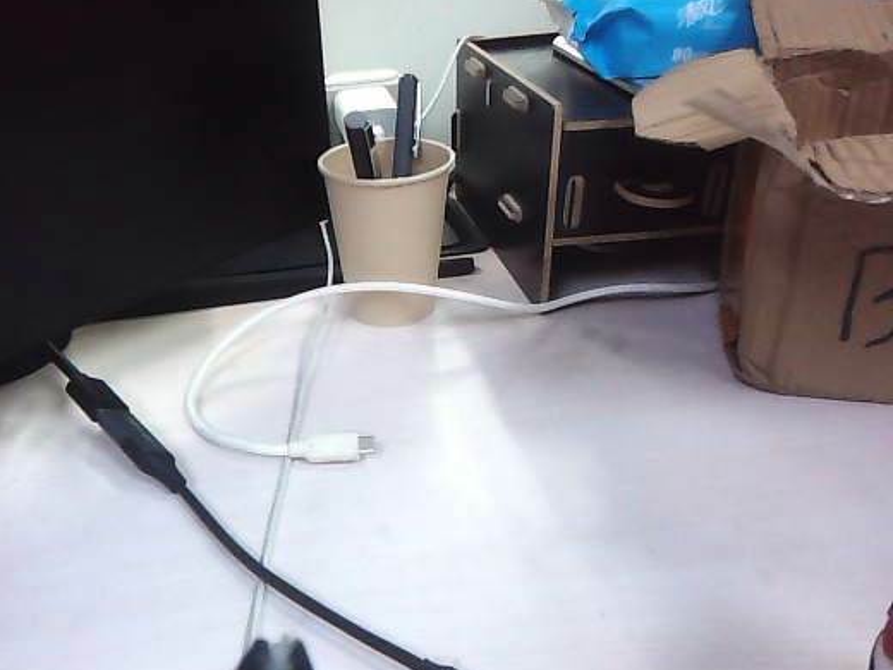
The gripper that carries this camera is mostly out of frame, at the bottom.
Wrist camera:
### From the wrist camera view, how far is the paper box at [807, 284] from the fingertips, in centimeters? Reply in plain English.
Straight-line range from the fingertips to the paper box at [807, 284]: 33.5 centimetres.

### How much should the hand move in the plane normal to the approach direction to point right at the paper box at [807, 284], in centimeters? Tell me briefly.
The gripper should go 20.6 centimetres right and 6.2 centimetres down.

